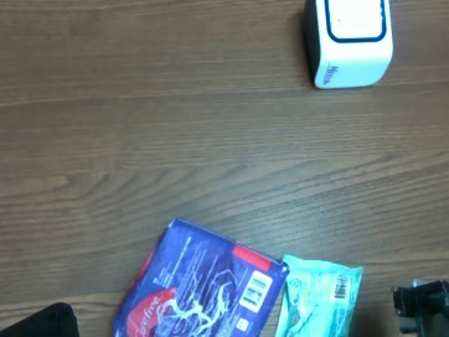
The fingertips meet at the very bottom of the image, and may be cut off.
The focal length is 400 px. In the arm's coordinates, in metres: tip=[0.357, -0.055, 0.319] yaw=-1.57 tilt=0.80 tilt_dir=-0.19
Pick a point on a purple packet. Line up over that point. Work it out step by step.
Purple packet: pixel (199, 301)
Where the gripper would land: (221, 322)
Error right in the image ≈ -0.019 m
Error up in the image ≈ 0.017 m
Image right, in the arm's axes = (cos(yaw), sin(yaw)) = (cos(-1.57), sin(-1.57)) = (0.001, -1.000)
Image up, in the arm's axes = (-sin(yaw), cos(yaw)) = (1.000, 0.001)
Move = error right · image right + error up · image up = -0.019 · (0.001, -1.000) + 0.017 · (1.000, 0.001) = (0.017, 0.019) m
Goal = tip + move = (0.357, -0.055) + (0.017, 0.019) = (0.374, -0.036) m
Length of the move = √(0.017² + 0.019²) = 0.025 m
Lined up before the move (within 0.02 m)? 0.025 ≥ 0.02, so no
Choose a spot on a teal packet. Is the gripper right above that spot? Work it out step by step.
Teal packet: pixel (323, 283)
Where the gripper would land: (221, 322)
Error right in the image ≈ 0.101 m
Error up in the image ≈ 0.038 m
Image right, in the arm's axes = (cos(yaw), sin(yaw)) = (cos(-1.57), sin(-1.57)) = (0.001, -1.000)
Image up, in the arm's axes = (-sin(yaw), cos(yaw)) = (1.000, 0.001)
Move = error right · image right + error up · image up = 0.101 · (0.001, -1.000) + 0.038 · (1.000, 0.001) = (0.038, -0.101) m
Goal = tip + move = (0.357, -0.055) + (0.038, -0.101) = (0.395, -0.156) m
Length of the move = √(0.038² + (-0.101)²) = 0.108 m
Lined up (within 0.02 m)? 0.108 ≥ 0.02, so no
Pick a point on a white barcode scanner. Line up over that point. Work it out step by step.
White barcode scanner: pixel (347, 35)
Where the gripper would land: (221, 322)
Error right in the image ≈ 0.124 m
Error up in the image ≈ 0.305 m
Image right, in the arm's axes = (cos(yaw), sin(yaw)) = (cos(-1.57), sin(-1.57)) = (0.001, -1.000)
Image up, in the arm's axes = (-sin(yaw), cos(yaw)) = (1.000, 0.001)
Move = error right · image right + error up · image up = 0.124 · (0.001, -1.000) + 0.305 · (1.000, 0.001) = (0.305, -0.124) m
Goal = tip + move = (0.357, -0.055) + (0.305, -0.124) = (0.662, -0.179) m
Length of the move = √(0.305² + (-0.124)²) = 0.329 m
Lined up before the move (within 0.02 m)? 0.329 ≥ 0.02, so no
